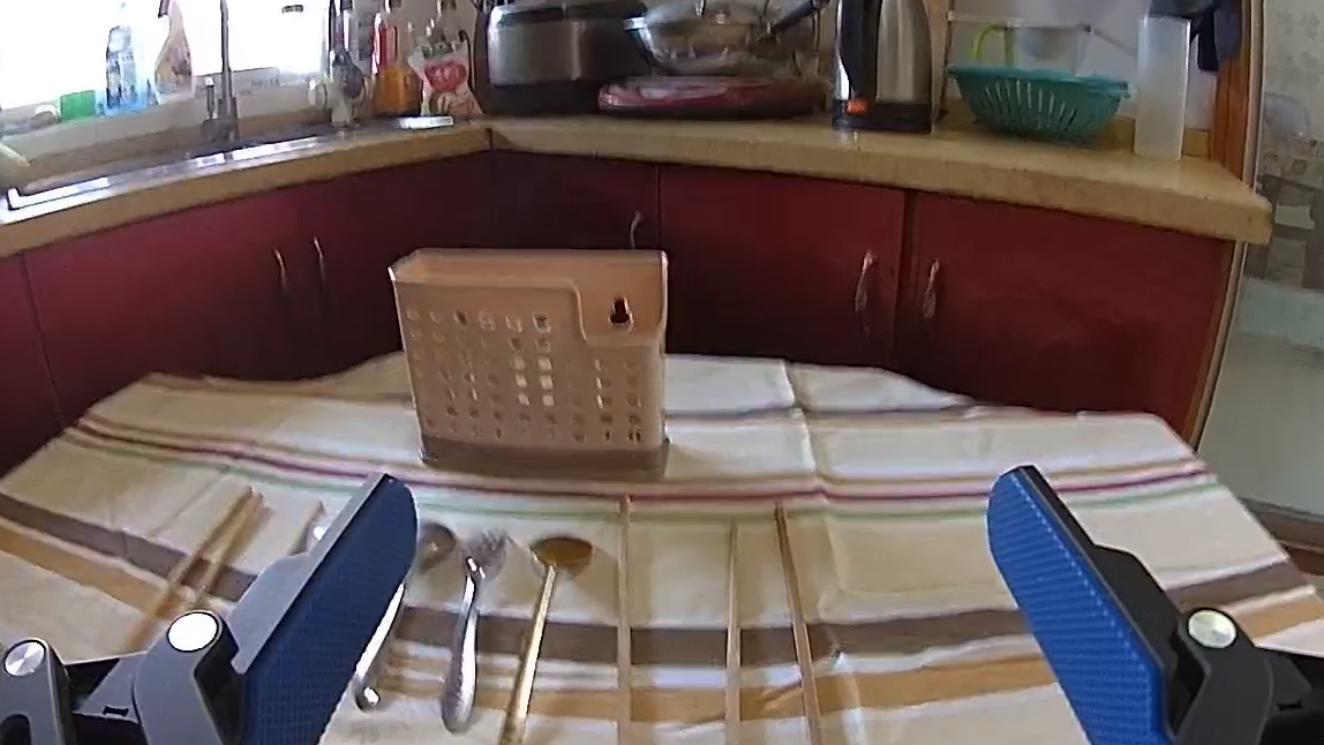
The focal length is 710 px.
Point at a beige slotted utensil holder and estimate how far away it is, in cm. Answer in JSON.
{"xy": [534, 361], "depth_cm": 45.9}
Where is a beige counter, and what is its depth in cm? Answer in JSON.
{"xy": [834, 145], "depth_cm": 81.9}
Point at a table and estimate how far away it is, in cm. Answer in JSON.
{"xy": [949, 439], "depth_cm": 53.3}
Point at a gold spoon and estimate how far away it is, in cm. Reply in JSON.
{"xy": [540, 636], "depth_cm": 33.5}
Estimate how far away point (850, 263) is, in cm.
84.2
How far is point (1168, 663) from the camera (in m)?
0.062
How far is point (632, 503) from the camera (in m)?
0.459
